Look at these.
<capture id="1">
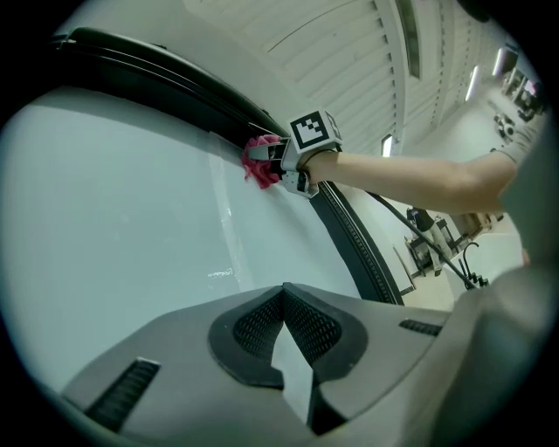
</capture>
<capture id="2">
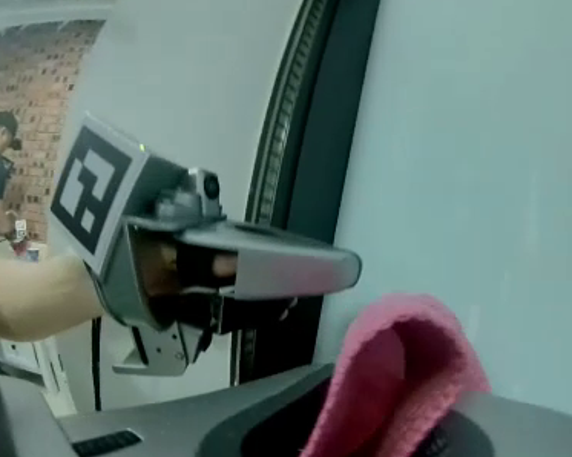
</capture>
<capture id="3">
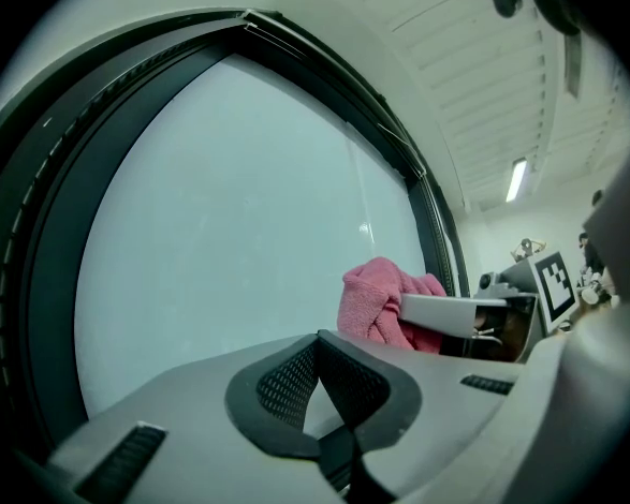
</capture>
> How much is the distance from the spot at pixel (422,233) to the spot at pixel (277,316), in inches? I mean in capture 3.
Looks like 26.0 inches.
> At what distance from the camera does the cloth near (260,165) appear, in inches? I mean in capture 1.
Approximately 11.1 inches.
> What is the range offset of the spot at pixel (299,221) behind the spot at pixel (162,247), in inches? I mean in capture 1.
It's 9.7 inches farther away.
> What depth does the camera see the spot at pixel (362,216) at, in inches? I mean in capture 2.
Around 8.6 inches.
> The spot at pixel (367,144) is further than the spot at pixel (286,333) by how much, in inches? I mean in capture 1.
76.1 inches.
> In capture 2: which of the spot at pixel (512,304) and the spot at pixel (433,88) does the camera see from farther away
The spot at pixel (433,88).
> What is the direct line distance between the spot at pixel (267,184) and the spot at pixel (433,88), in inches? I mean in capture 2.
Close to 7.1 inches.
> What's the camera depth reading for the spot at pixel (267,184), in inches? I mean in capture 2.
Approximately 9.9 inches.
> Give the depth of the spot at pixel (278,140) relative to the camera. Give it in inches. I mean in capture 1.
It's about 10.2 inches away.
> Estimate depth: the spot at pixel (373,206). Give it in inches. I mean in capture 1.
113.4 inches or so.
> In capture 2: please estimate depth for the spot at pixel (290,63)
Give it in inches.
It's 9.9 inches away.
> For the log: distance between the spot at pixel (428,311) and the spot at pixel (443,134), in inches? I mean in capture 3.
Around 87.8 inches, point to point.
